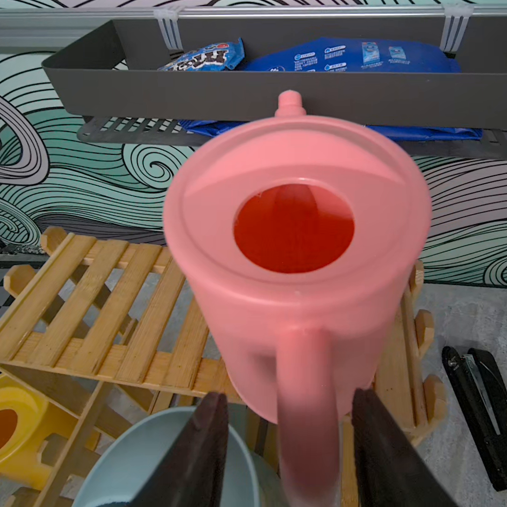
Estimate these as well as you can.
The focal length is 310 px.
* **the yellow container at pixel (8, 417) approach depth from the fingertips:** 15 centimetres.
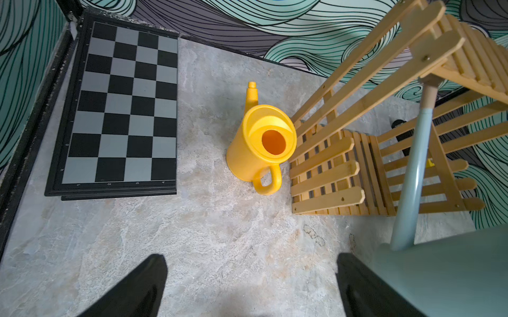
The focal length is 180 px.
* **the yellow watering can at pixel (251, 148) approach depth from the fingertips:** 18 centimetres.
